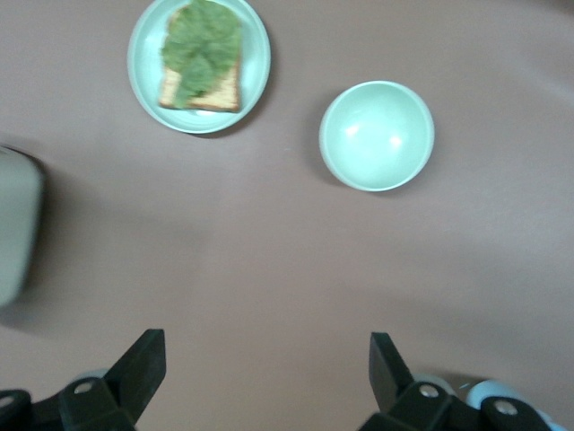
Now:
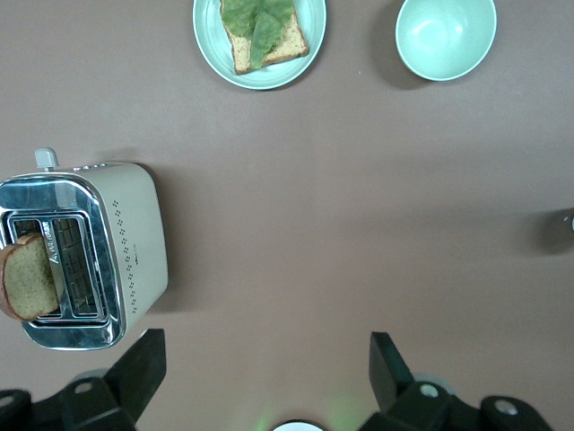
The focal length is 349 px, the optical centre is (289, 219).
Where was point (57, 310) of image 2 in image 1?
out of view
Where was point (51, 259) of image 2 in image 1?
out of view
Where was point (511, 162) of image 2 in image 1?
[420, 300]
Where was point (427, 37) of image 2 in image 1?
[363, 138]
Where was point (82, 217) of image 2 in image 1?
out of view
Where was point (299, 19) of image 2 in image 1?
[241, 75]
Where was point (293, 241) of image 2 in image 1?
[165, 299]
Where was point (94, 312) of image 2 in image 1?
out of view
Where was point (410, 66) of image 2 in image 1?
[331, 164]
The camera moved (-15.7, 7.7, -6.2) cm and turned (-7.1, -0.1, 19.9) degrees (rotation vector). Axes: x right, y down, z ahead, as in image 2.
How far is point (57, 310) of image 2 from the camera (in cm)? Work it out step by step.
Match in image 1: out of view, so can't triangulate
Depth by eye ≈ 48.1 cm
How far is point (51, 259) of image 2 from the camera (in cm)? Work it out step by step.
Match in image 1: out of view, so can't triangulate
Depth by eye ≈ 45.7 cm
